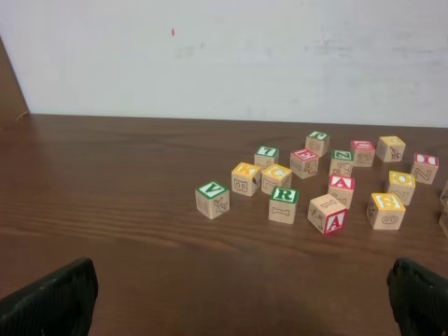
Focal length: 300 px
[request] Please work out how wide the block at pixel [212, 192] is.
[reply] 4.0 centimetres
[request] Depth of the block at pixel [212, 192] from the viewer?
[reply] 36.0 centimetres
